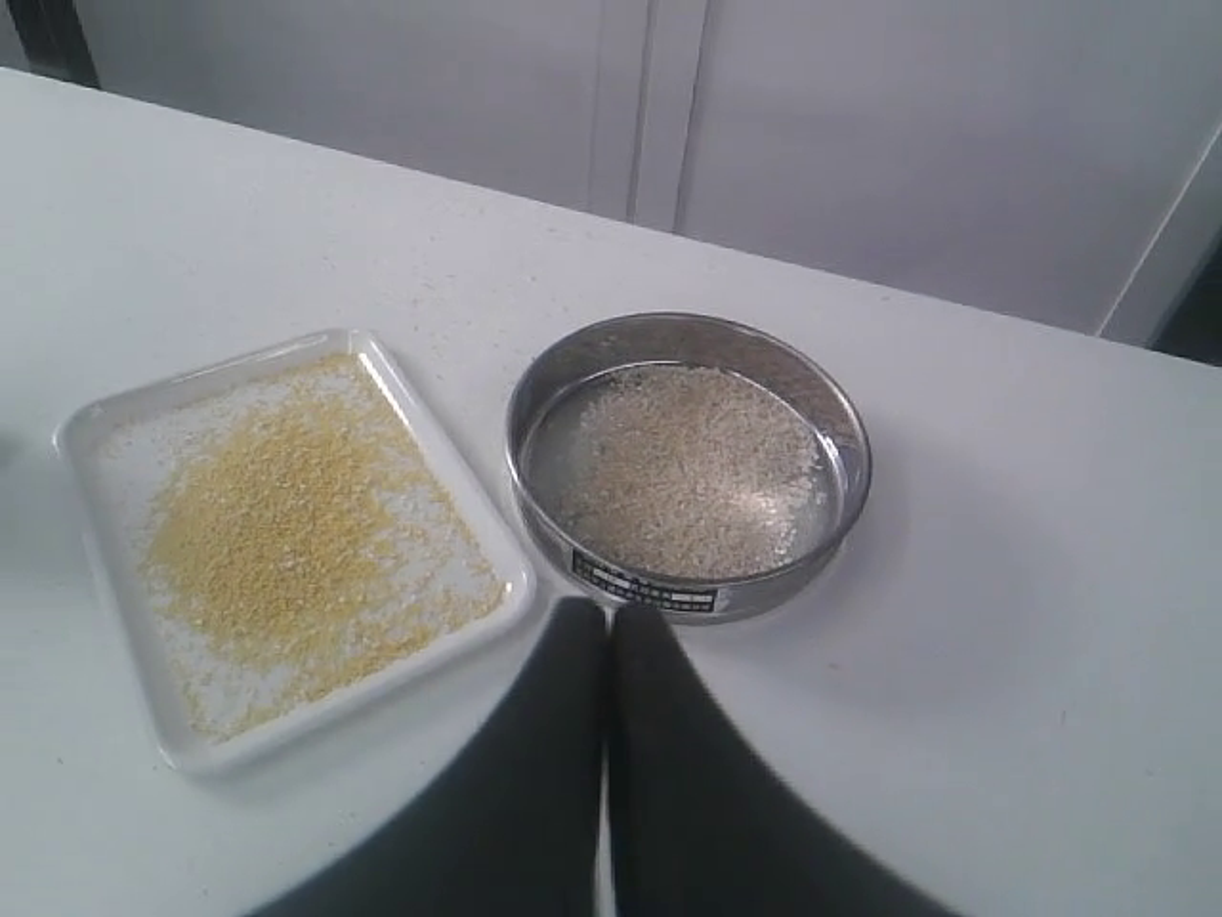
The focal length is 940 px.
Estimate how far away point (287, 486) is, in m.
0.55
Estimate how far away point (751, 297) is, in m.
0.69
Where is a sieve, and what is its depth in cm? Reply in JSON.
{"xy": [575, 371], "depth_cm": 59.9}
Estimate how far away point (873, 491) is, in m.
0.57
